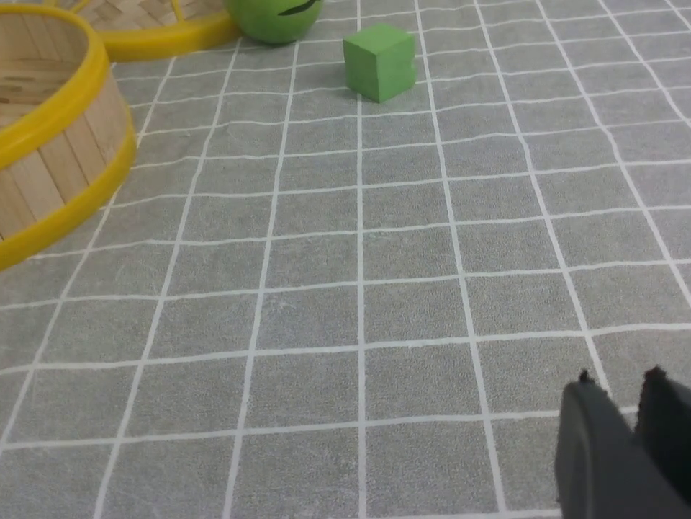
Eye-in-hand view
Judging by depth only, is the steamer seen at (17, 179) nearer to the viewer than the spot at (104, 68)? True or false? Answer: True
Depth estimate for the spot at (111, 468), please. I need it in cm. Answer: Estimated at 25.5 centimetres.
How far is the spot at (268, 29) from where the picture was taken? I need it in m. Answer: I'd estimate 0.508 metres.
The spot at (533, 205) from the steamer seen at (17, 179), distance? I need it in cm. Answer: They're about 26.4 centimetres apart.
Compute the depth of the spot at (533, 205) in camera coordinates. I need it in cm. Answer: It's roughly 34.6 centimetres from the lens.
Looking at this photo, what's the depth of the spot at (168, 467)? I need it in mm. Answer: About 253 millimetres.
